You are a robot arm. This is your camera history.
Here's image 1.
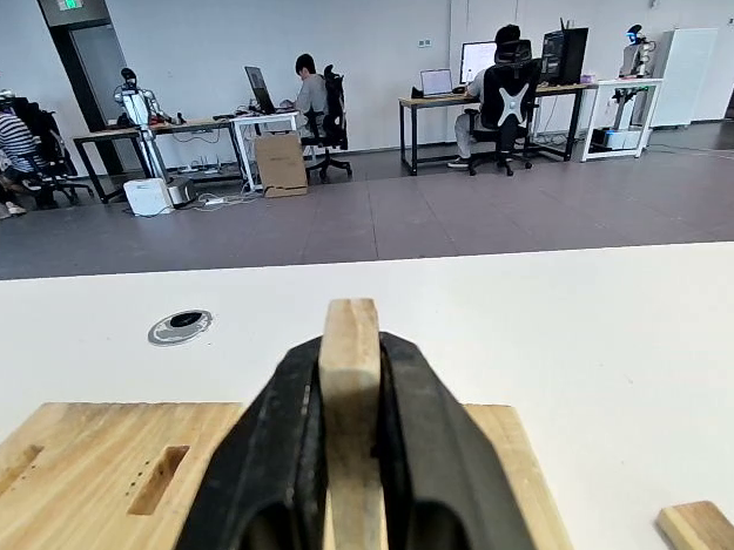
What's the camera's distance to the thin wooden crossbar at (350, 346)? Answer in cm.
7.5 cm
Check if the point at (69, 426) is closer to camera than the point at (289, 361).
No
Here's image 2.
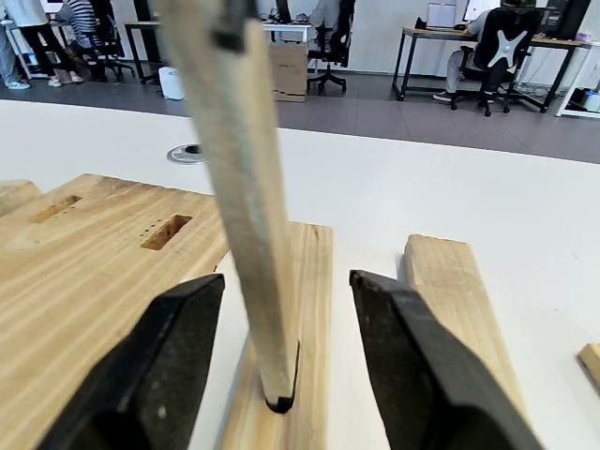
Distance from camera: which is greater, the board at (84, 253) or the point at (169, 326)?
The board at (84, 253)
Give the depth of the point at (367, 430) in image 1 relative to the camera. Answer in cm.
7.2 cm
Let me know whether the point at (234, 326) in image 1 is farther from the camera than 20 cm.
Yes
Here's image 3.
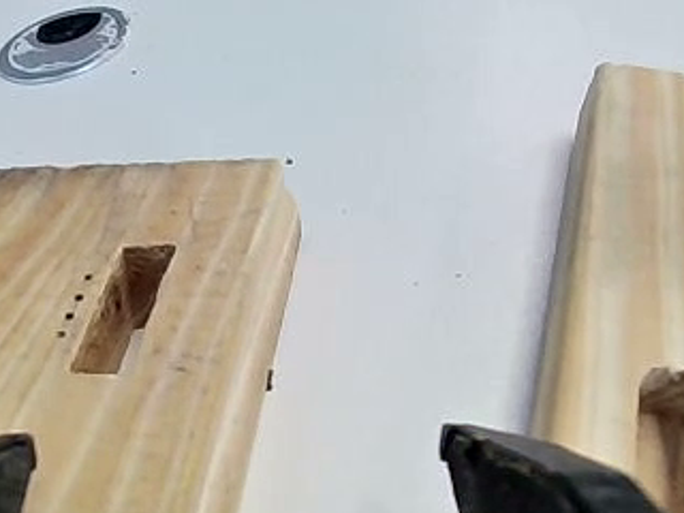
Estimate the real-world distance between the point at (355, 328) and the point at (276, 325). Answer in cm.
2.2 cm
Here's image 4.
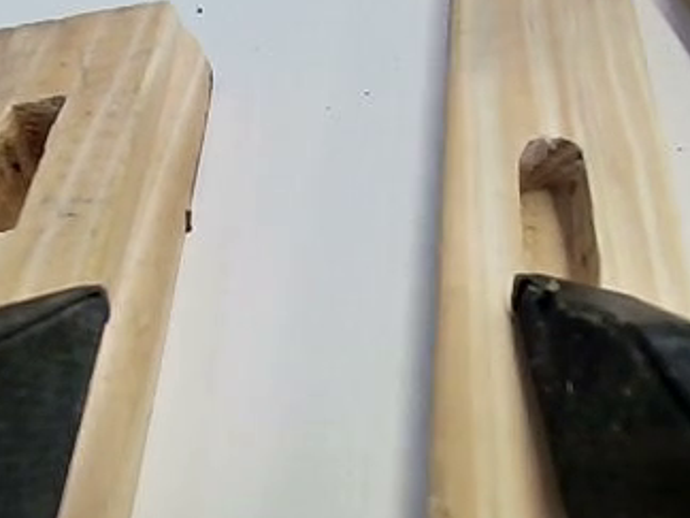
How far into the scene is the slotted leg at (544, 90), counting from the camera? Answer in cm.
13.3 cm
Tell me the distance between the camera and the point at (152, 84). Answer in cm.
14.7 cm
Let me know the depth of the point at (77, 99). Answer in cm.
14.7 cm
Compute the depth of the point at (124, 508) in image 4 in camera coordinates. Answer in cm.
10.0 cm
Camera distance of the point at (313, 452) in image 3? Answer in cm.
13.7 cm
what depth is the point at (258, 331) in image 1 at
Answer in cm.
29.9 cm
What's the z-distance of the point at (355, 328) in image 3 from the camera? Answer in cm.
16.2 cm
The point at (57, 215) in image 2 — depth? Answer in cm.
18.8 cm
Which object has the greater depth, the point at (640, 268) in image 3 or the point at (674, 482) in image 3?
The point at (640, 268) in image 3
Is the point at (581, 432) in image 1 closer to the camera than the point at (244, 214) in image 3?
No
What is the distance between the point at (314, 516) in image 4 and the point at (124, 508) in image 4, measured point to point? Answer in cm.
3.0 cm
